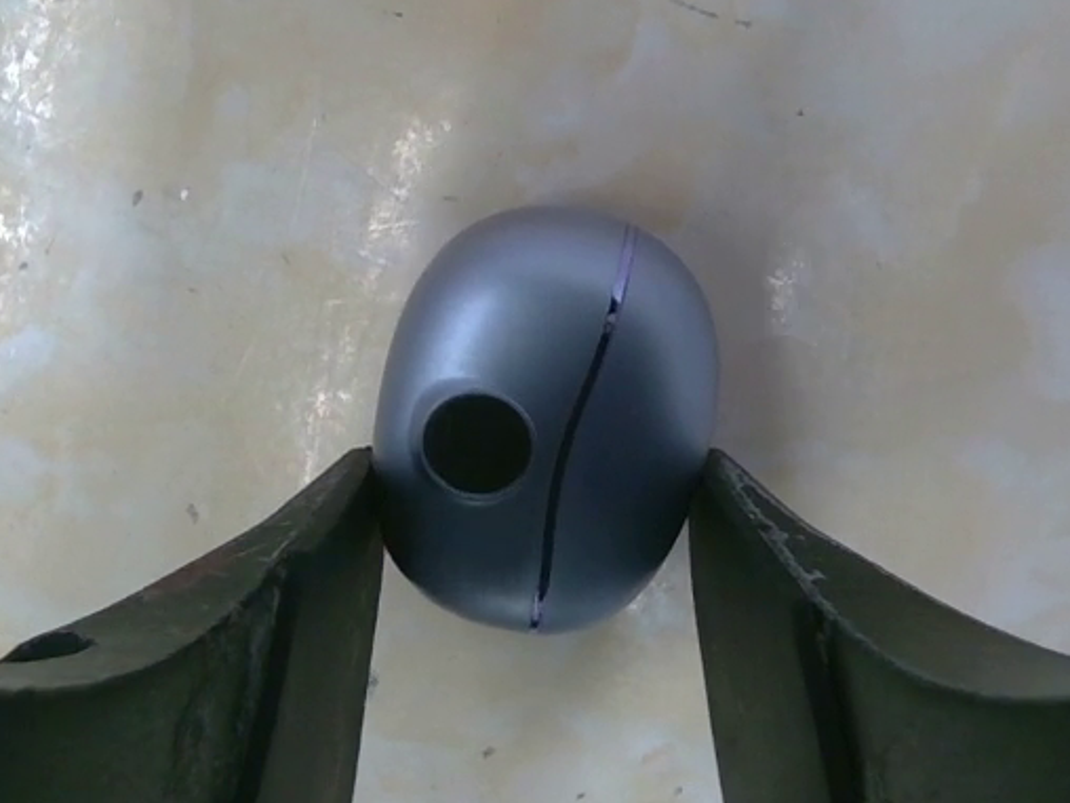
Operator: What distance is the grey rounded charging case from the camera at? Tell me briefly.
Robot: Around 12 cm.
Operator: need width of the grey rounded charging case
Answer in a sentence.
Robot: I'd say 5 cm.
